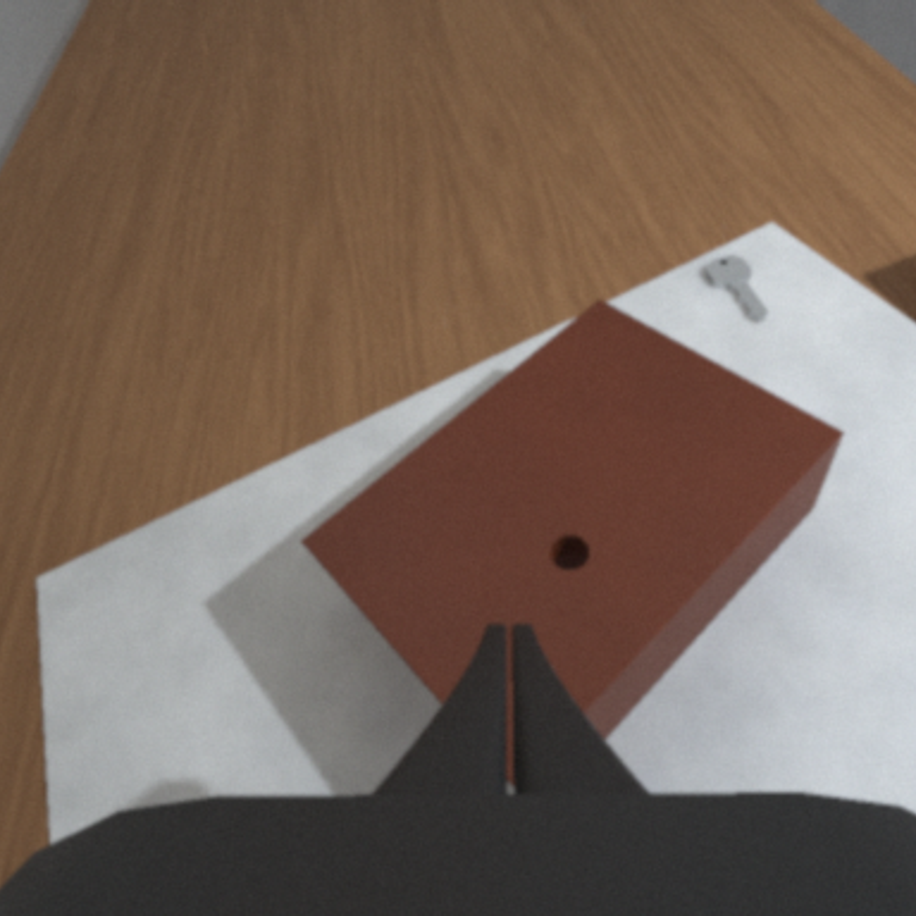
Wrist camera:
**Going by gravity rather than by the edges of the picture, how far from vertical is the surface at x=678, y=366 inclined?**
90°.

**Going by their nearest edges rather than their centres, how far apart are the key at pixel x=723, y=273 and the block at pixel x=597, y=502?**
0.071m.

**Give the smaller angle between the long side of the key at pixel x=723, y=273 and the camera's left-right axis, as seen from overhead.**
79°.

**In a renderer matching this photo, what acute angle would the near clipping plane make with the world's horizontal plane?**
38°.

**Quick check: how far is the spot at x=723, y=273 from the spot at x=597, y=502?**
0.178m.

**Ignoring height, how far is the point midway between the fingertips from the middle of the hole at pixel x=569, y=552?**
0.049m.

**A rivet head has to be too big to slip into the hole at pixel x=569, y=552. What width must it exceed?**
0.012m.

